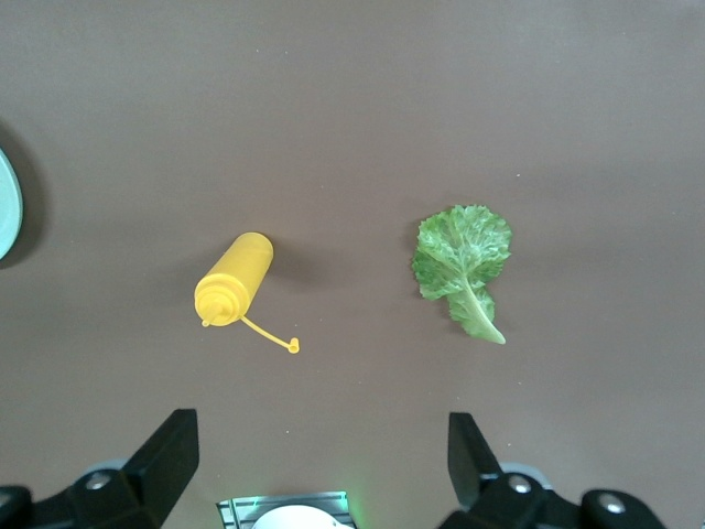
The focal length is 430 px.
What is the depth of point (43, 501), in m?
0.104
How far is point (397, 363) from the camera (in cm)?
55.9
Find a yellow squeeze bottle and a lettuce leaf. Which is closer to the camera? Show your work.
Yellow squeeze bottle: pixel (226, 291), depth ≈ 35.7 cm
Lettuce leaf: pixel (461, 254), depth ≈ 48.5 cm
Compare the depths: 35.7 < 48.5
Answer: yellow squeeze bottle
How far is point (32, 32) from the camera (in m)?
0.412
